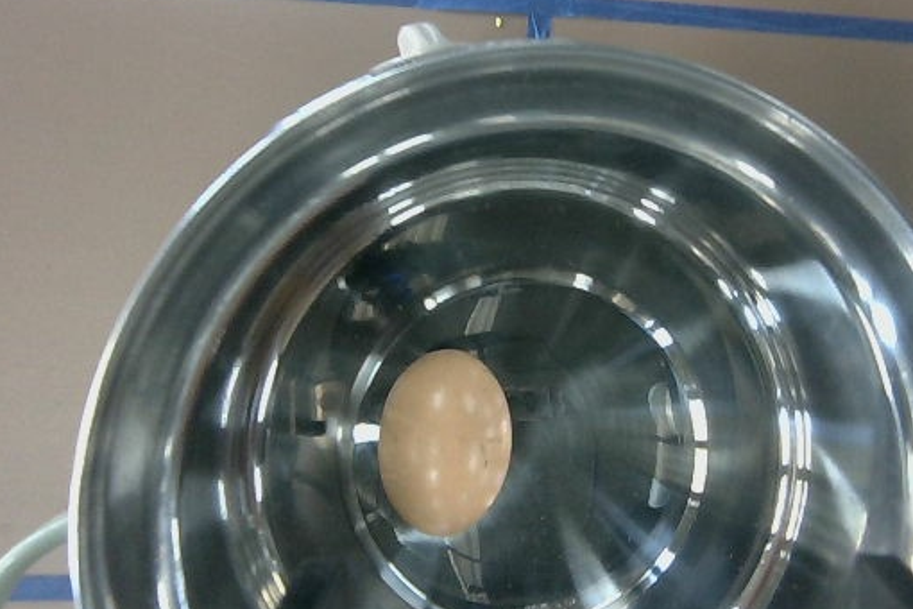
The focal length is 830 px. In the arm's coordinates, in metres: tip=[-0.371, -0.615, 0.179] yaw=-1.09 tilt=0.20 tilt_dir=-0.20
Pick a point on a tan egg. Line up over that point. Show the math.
Tan egg: pixel (444, 427)
Where the gripper would land: (515, 453)
Offset right in the image ≈ -0.026 m
Offset up in the image ≈ 0.013 m
Image right, in the arm's axes = (cos(yaw), sin(yaw)) = (cos(-1.09), sin(-1.09)) = (0.462, -0.887)
Image up, in the arm's axes = (-sin(yaw), cos(yaw)) = (0.887, 0.462)
Move = offset right · image right + offset up · image up = -0.026 · (0.462, -0.887) + 0.013 · (0.887, 0.462) = (0.000, 0.029) m
Target = tip + move = (-0.371, -0.615) + (0.000, 0.029) = (-0.371, -0.586) m
Length of the move = √(0.000² + 0.029²) = 0.029 m
Lined up before the move (within 0.02 m)? 0.029 ≥ 0.02, so no
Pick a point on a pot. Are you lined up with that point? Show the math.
Pot: pixel (724, 337)
Where the gripper would land: (515, 453)
Offset right in the image ≈ 0.071 m
Offset up in the image ≈ 0.042 m
Image right, in the arm's axes = (cos(yaw), sin(yaw)) = (cos(-1.09), sin(-1.09)) = (0.462, -0.887)
Image up, in the arm's axes = (-sin(yaw), cos(yaw)) = (0.887, 0.462)
Move = offset right · image right + offset up · image up = 0.071 · (0.462, -0.887) + 0.042 · (0.887, 0.462) = (0.070, -0.044) m
Target = tip + move = (-0.371, -0.615) + (0.070, -0.044) = (-0.301, -0.659) m
Length of the move = √(0.070² + (-0.044)²) = 0.083 m
Lined up (within 0.02 m)? 0.083 ≥ 0.02, so no
